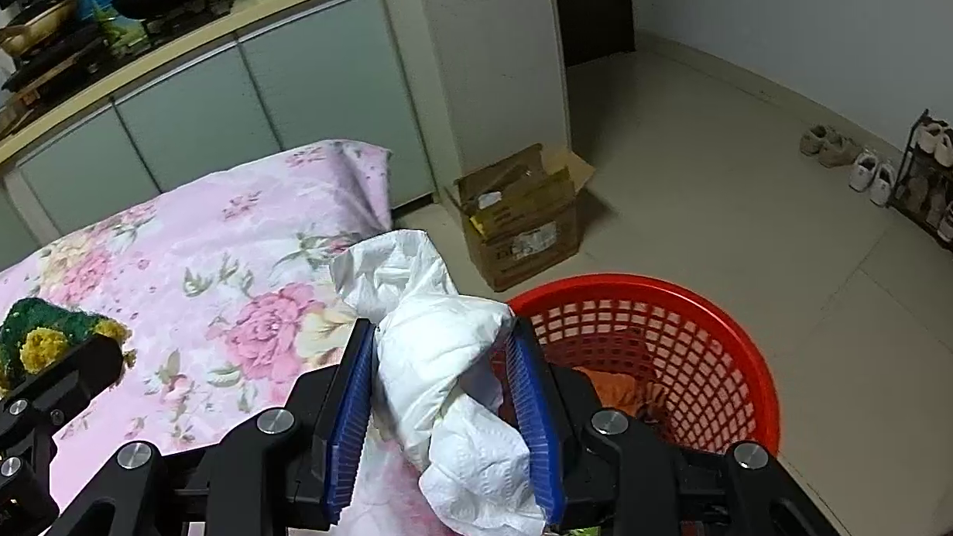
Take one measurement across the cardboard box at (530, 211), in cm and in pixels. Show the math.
True span ≈ 29.7 cm
Opposite edges: (507, 157), (554, 263)
Span in pixels = √((554 - 507)² + (263 - 157)²) = 116 px
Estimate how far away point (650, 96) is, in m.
1.801
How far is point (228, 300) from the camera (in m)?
0.347
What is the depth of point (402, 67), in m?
1.244
